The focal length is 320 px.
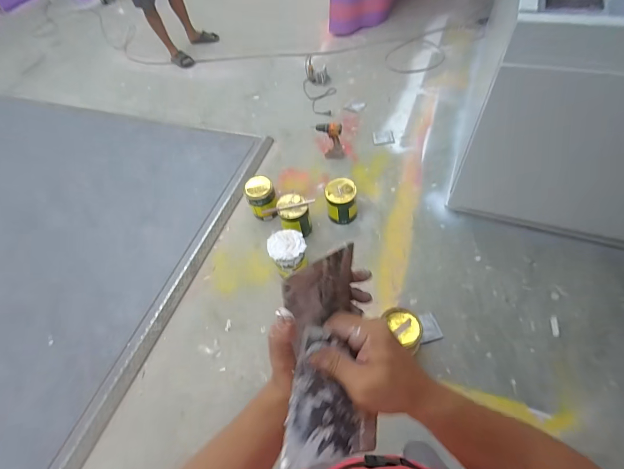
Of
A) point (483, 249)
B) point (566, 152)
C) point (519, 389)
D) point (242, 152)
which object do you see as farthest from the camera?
point (242, 152)

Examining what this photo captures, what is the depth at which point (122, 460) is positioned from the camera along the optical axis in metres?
1.307

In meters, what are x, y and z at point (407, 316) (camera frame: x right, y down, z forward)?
(0.376, 0.321, 1.249)

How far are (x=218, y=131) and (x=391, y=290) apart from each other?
173.2 cm

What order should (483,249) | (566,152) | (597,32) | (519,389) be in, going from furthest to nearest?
(483,249), (566,152), (519,389), (597,32)

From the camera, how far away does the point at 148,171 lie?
2.183 meters

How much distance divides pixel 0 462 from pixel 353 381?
215.5cm

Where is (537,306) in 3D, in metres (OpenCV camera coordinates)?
(1.017, 0.324, 1.434)

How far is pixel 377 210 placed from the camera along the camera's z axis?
1835 mm

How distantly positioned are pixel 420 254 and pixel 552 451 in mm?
1379

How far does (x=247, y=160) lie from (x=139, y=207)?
73.9cm

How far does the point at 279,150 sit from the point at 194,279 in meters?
1.025

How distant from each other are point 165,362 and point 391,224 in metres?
1.322

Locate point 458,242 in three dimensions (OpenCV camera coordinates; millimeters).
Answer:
(756, 42, 1646)

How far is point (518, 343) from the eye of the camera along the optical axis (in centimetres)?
135.5

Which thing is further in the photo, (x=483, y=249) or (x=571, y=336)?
(x=483, y=249)

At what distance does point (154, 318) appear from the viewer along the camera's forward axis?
155.6 centimetres

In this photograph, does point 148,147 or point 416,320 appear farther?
point 148,147

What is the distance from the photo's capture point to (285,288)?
25.3 cm

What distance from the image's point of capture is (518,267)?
1587 millimetres

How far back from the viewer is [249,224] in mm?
1856

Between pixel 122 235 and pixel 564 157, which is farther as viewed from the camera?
pixel 122 235

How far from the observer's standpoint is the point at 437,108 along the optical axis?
2.412m
